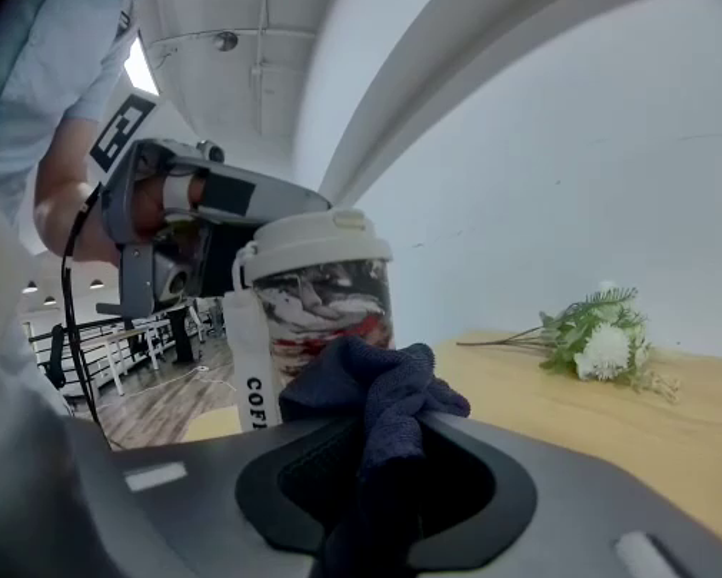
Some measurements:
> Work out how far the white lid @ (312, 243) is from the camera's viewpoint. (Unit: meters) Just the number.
0.099
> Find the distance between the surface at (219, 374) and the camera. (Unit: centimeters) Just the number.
243.4
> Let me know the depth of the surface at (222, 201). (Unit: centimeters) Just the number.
11.1
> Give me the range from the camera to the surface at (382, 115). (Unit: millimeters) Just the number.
680
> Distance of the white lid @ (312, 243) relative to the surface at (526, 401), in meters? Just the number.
0.258
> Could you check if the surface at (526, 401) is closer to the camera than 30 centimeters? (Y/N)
Y
